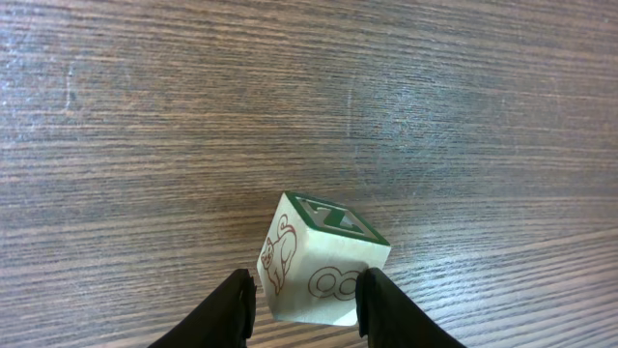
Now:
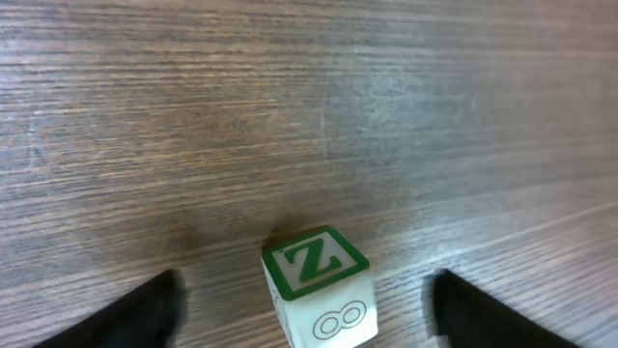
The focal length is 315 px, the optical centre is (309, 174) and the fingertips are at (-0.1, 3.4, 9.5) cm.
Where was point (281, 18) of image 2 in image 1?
out of view
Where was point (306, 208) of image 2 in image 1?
[325, 186]
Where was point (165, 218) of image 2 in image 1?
[184, 179]
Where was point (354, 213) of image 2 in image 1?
[373, 198]
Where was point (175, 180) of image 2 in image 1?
[198, 140]
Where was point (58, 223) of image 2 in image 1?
[83, 170]
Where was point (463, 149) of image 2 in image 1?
[490, 146]
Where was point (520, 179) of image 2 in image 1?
[547, 186]
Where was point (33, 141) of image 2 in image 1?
[70, 85]
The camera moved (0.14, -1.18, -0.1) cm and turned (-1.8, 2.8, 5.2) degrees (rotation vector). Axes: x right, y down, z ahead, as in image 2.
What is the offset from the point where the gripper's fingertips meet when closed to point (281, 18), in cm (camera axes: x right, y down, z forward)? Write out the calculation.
Same point in image 1: out of view, so can't triangulate
Depth by eye ≈ 9.3 cm
Right of the camera = (x − centre x) × depth / focal length = (281 − 309) × 9.3 / 315 = -0.8 cm
Down from the camera = (y − centre y) × depth / focal length = (18 − 174) × 9.3 / 315 = -4.6 cm
Offset = (right, down, depth) − fingertips = (-0.8, -4.6, 9.3) − (-0.1, 3.4, 9.5) = (-0.7, -8.0, -0.2) cm
Would the fingertips close on that exact spot? no
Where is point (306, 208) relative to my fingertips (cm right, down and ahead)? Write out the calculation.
Same point in image 1: (325, 186)
Lens distortion: small
With the camera's turn undone = (325, 186) rotated by (1.8, -2.8, -5.2) degrees = (310, 175)
Disparity in y = 175 − 208 = -33 px
Pixels from centre = 175 − 174 = 1 px
Depth = (focal length × move down − pixels from centre × move ahead) / disparity = (315 × (-1.18) − 1 × (-0.1)) / (-33) = (-371.7 − (-0.1)) / (-33) = -371.6 / (-33) = 11.3 cm
Right of the camera = (x − centre x) × depth / focal length = (306 − 309) × 11.3 / 315 = -0.1 cm
Down from the camera = (y − centre y) × depth / focal length = (208 − 174) × 11.3 / 315 = 1.2 cm
Offset = (right, down, depth) − fingertips = (-0.1, 1.2, 11.3) − (-0.1, 3.4, 9.5) = (0.0, -2.2, 1.8) cm
Would the fingertips close on that exact spot? no
